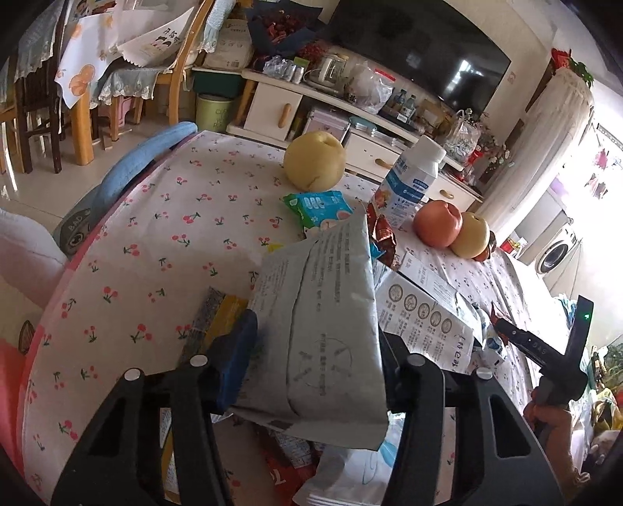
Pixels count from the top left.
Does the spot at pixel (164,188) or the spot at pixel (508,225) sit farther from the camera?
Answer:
spot at pixel (508,225)
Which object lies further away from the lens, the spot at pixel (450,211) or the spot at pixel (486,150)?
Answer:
spot at pixel (486,150)
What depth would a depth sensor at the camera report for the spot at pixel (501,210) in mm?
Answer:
1322
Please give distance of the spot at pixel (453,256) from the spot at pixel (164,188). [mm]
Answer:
426
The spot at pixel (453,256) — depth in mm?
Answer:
350
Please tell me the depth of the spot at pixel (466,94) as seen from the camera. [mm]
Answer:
1084
